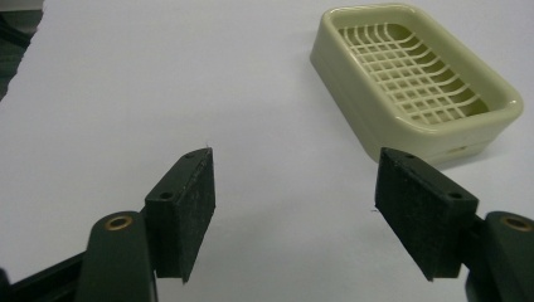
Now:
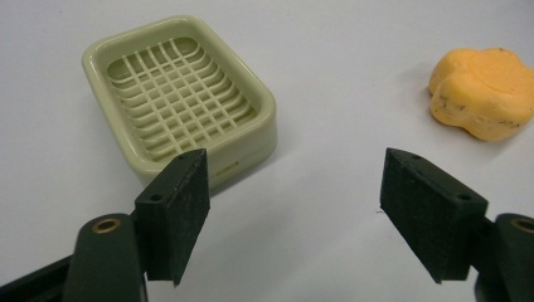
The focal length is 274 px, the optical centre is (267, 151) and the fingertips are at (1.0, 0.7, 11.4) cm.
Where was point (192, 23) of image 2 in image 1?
[414, 11]
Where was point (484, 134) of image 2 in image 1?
out of view
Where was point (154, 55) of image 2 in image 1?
[368, 34]
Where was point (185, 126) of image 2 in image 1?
[413, 101]
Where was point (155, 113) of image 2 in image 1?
[381, 83]
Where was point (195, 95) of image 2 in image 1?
[415, 76]
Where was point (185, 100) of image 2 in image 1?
[406, 78]
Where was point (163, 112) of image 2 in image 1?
[387, 84]
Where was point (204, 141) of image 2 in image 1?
[433, 118]
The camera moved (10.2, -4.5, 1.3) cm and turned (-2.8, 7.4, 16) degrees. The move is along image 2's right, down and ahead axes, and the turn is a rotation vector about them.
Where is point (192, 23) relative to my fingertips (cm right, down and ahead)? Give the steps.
Same point in image 1: (414, 11)
Lens distortion: small
Corrected for the turn = (414, 11) rotated by (2.8, -7.4, -16) degrees = (331, -29)
Parallax in x = 331 - 192 = 139 px
Pixels from centre = 331 - 267 = 64 px
Depth = (focal length × move right - pixels from centre × move ahead) / parallax = (274 × 10.2 - 64 × 1.3) / 139 = (2794.8 - 83.2) / 139 = 2711.6 / 139 = 19.5 cm
Right of the camera = (x - centre x) × depth / focal length = (192 - 267) × 19.5 / 274 = -5.3 cm
Down from the camera = (y - centre y) × depth / focal length = (23 - 151) × 19.5 / 274 = -9.1 cm
From the fingertips = (right, down, depth) - fingertips = (-5.3, -9.1, 19.5) - (1.0, 0.7, 11.4) = (-6.3, -9.8, 8.1) cm
Would the fingertips close on that exact spot? no
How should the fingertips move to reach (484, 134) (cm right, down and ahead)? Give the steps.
Same point in image 1: out of view, so can't triangulate
Estimated depth ≈ 17.0 cm
Right of the camera = (x - centre x) × depth / focal length = (484 - 267) × 17.0 / 274 = 13.5 cm
Down from the camera = (y - centre y) × depth / focal length = (134 - 151) × 17.0 / 274 = -1.1 cm
From the fingertips = (right, down, depth) - fingertips = (13.5, -1.1, 17.0) - (1.0, 0.7, 11.4) = (12.5, -1.8, 5.6) cm
Would the fingertips close on that exact spot? no
